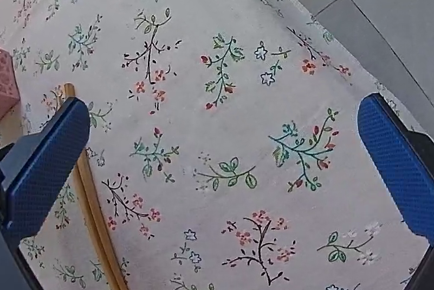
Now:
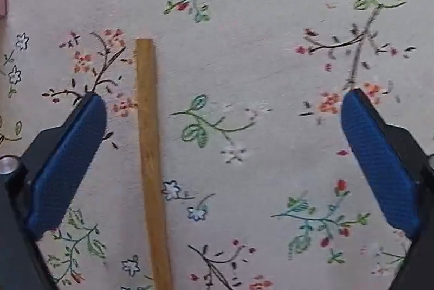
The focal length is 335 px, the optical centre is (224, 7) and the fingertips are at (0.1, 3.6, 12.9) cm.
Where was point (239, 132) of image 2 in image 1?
[107, 115]
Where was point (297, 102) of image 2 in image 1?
[126, 92]
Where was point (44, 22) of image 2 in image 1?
[34, 95]
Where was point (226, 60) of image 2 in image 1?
[97, 82]
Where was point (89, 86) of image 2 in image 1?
[54, 115]
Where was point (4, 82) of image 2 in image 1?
[24, 130]
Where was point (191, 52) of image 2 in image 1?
[85, 84]
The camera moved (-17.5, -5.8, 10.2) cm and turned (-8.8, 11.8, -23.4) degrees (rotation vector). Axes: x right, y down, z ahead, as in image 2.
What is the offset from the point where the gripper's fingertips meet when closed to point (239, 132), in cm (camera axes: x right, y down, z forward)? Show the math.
In image 1: (107, 115)
Lens distortion: too large to triangulate
Depth ≈ 13.6 cm
Right of the camera ≈ 0.6 cm
Down from the camera ≈ 5.3 cm
Offset = (right, down, depth) − fingertips = (0.6, 5.3, 13.6) − (0.1, 3.6, 12.9) = (0.5, 1.7, 0.7) cm
Is that point where the fingertips would close? maybe
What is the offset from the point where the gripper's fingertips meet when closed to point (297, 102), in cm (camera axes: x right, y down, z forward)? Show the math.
In image 1: (126, 92)
Lens distortion: small
Corrected for the turn = (126, 92) rotated by (8.8, -11.8, 23.4) degrees = (31, -18)
Parallax in x = 31 − 297 = -266 px
Pixels from centre = 31 − 224 = -193 px
Depth = (focal length × move right − pixels from centre × move ahead) ÷ parallax = (335 × (-17.5) − (-193) × 10.2) ÷ (-266) = (-5862.5 − (-1968.6)) ÷ (-266) = -3893.9 ÷ (-266) = 14.6 cm
Right of the camera ≈ 3.3 cm
Down from the camera ≈ 4.3 cm
Offset = (right, down, depth) − fingertips = (3.3, 4.3, 14.6) − (0.1, 3.6, 12.9) = (3.2, 0.7, 1.7) cm
Is that point where the fingertips would close? maybe
